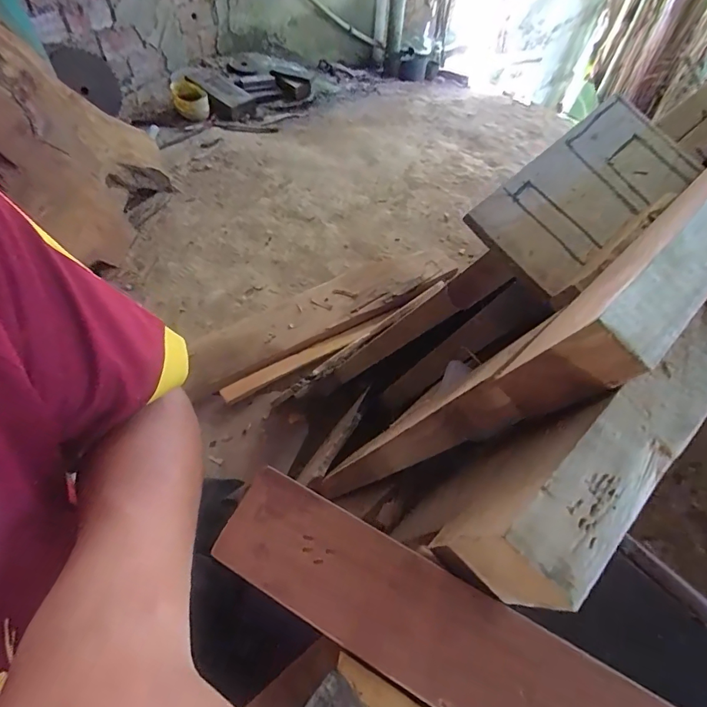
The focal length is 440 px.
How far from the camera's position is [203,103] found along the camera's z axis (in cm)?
179.2

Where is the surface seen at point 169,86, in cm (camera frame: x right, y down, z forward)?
(-77.5, -112.2, 178.9)

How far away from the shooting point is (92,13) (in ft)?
5.127

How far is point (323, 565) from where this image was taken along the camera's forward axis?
0.236 meters

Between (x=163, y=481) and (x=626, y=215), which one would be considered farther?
(x=626, y=215)

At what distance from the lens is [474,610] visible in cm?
22.6

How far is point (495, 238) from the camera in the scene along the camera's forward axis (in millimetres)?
416

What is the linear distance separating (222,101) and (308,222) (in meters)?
0.788

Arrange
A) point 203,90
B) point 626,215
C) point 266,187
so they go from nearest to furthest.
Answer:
point 626,215, point 266,187, point 203,90

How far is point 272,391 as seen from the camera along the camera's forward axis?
108.1 cm

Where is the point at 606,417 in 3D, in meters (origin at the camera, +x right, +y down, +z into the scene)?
(0.121, 0.031, 0.220)

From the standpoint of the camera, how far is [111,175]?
4.516 ft

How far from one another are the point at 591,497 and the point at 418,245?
1293 millimetres

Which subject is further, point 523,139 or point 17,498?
point 523,139

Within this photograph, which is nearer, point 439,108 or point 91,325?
point 91,325

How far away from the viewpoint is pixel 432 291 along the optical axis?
1284 mm

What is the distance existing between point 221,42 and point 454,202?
4.484ft

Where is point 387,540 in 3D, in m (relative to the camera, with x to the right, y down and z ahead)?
(0.018, 0.101, 0.244)

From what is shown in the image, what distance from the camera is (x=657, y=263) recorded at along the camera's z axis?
24.2 centimetres

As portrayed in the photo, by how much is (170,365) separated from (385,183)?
4.861ft

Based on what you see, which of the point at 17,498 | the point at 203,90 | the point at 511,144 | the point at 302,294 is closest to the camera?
the point at 17,498

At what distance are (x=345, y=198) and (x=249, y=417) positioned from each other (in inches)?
36.88

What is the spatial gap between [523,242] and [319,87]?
221.6cm
